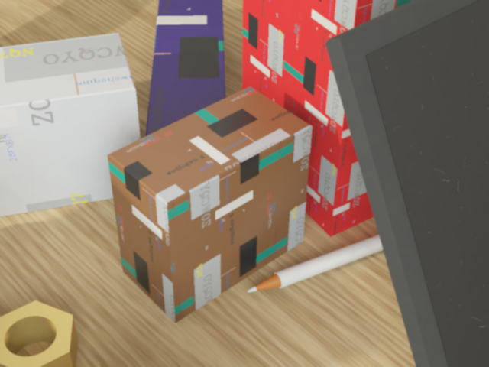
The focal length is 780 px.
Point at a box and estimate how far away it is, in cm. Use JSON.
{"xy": [210, 199], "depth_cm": 37.4}
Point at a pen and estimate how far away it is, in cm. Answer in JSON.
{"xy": [321, 264], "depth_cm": 43.2}
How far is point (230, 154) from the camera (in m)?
0.382
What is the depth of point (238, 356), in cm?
39.4
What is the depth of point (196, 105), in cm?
49.1
